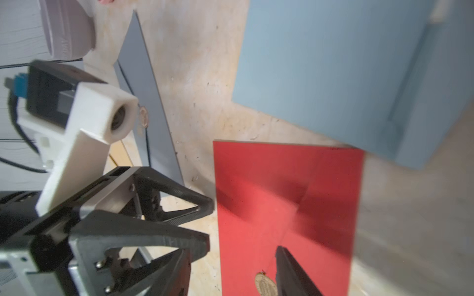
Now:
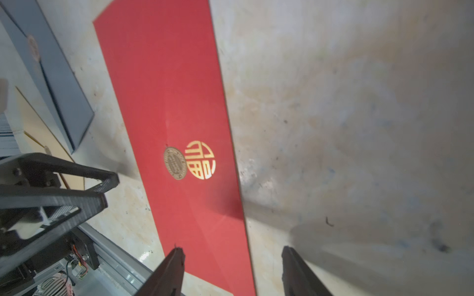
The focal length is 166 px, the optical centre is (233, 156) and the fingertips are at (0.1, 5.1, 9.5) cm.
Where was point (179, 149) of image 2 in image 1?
[276, 285]
